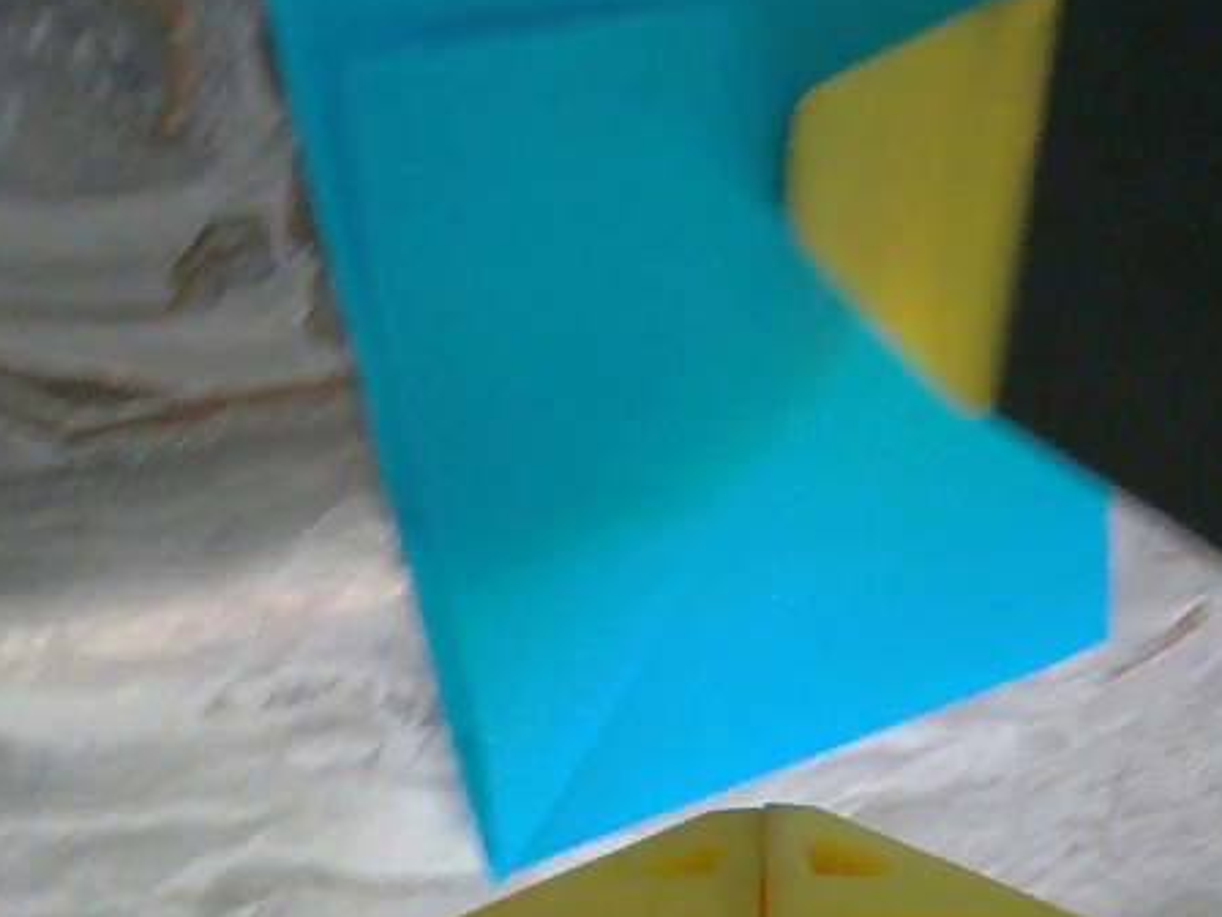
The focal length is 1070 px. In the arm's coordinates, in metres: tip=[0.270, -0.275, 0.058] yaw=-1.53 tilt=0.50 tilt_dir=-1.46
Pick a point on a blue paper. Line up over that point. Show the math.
Blue paper: at (713, 547)
Spot straight below the gripper: (583, 633)
Error right in the image ~ 0.017 m
Error up in the image ~ 0.007 m
Image right, in the arm's axes = (cos(yaw), sin(yaw)) = (cos(-1.53), sin(-1.53)) = (0.041, -0.999)
Image up, in the arm's axes = (-sin(yaw), cos(yaw)) = (0.999, 0.041)
Move = error right * image right + error up * image up = 0.017 * (0.041, -0.999) + 0.007 * (0.999, 0.041) = (0.008, -0.017) m
Target = tip + move = (0.270, -0.275) + (0.008, -0.017) = (0.278, -0.292) m
Distance to move = sqrt(0.008**2 + (-0.017)**2) = 0.019 m
Lined up before moving (within 0.02 m)? 0.019 < 0.02, so yes
